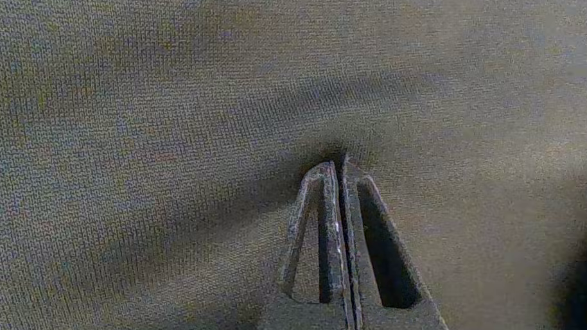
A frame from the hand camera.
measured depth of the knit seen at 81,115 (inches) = 4.1
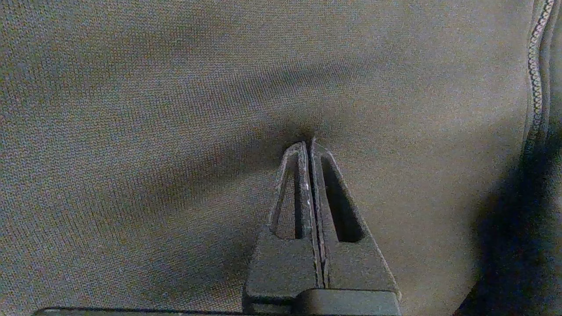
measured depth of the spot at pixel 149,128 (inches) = 4.2
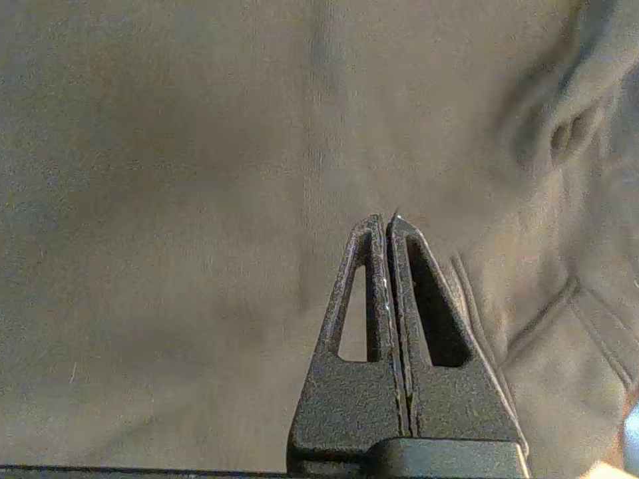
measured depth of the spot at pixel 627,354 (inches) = 11.2
